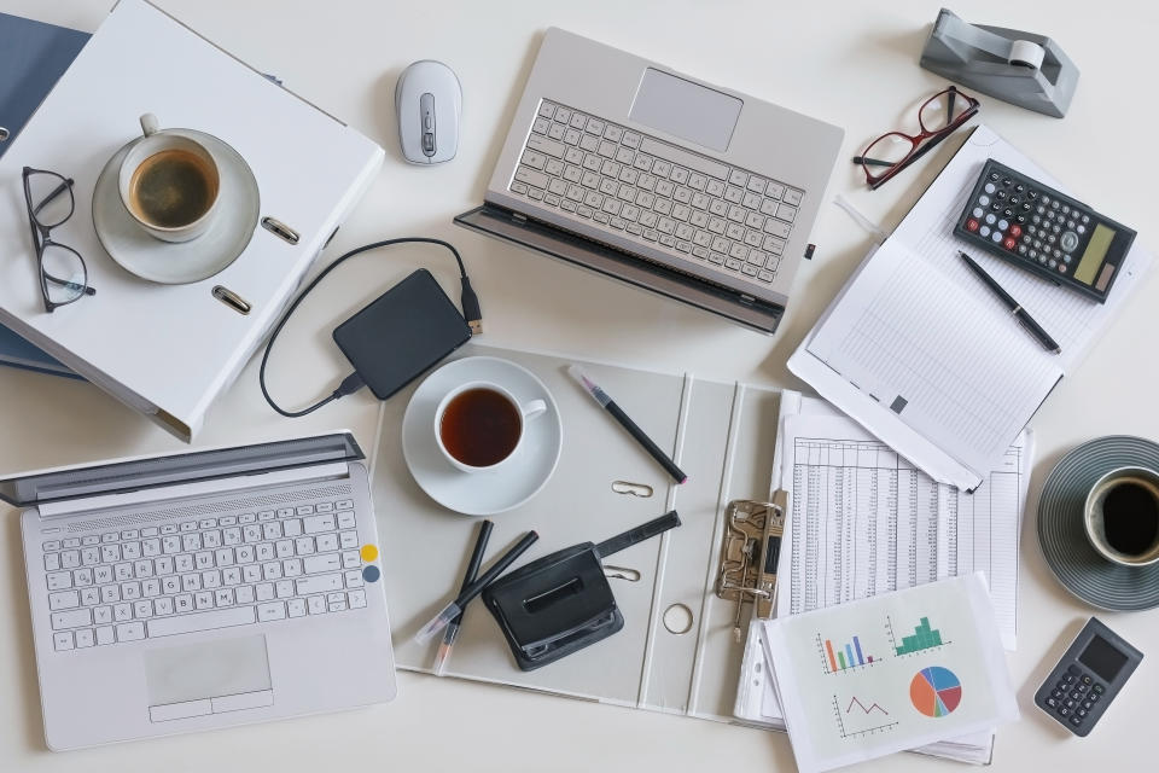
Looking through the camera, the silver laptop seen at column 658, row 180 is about 1.27 m away.
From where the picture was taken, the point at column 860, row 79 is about 1.38 m away.
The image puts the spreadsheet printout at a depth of 1.34 m.
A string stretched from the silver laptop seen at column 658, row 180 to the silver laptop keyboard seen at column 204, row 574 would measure 0.54 m.
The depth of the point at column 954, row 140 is 1.37 m.
